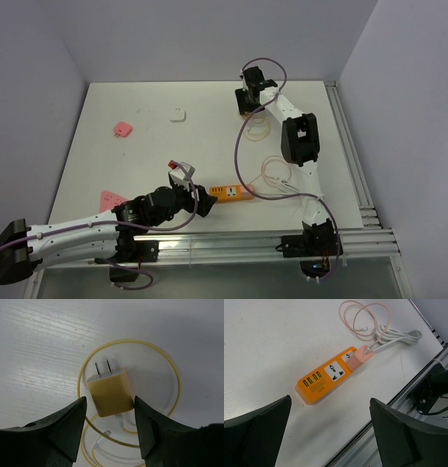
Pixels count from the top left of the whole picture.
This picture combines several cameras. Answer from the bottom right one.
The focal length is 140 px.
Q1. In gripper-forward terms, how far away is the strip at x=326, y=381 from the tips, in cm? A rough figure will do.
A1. ~9 centimeters.

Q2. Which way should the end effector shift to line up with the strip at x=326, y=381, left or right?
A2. Left.

